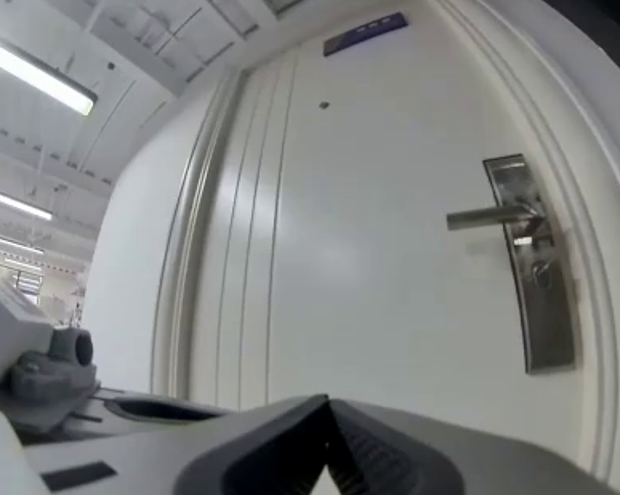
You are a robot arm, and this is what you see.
the spot at pixel (x=119, y=239) depth = 111 cm
the handle at (x=492, y=215) depth = 25 cm
the spot at pixel (x=492, y=101) depth = 36 cm
the spot at pixel (x=442, y=292) depth = 31 cm
the spot at pixel (x=282, y=340) depth = 43 cm
the spot at pixel (x=106, y=252) depth = 121 cm
depth to the spot at pixel (x=122, y=276) = 92 cm
